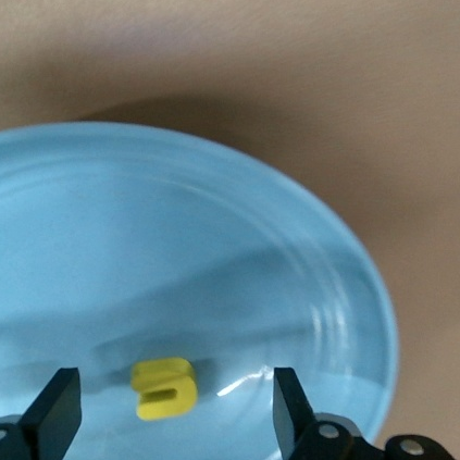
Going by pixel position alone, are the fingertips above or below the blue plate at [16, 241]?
below
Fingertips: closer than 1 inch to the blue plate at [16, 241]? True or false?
false
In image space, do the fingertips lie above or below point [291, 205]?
below
